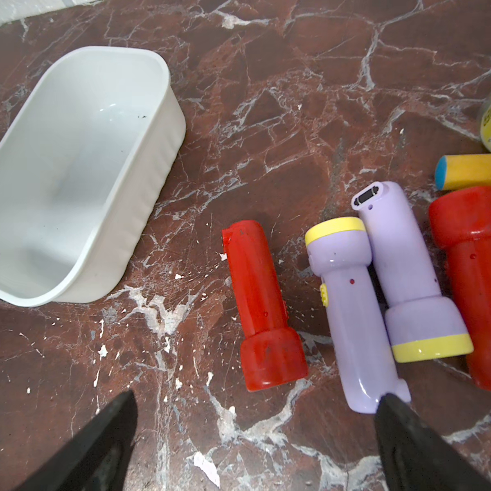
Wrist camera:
Sweeping a vertical line from the image's left edge toward its right, would it reach the red flashlight at pixel 272,350 before the lavender flashlight at pixel 427,331? Yes.
When shrinking the frame from the right edge only, which survives the crop longest, the lavender flashlight at pixel 427,331 or the red flashlight at pixel 272,350? The red flashlight.
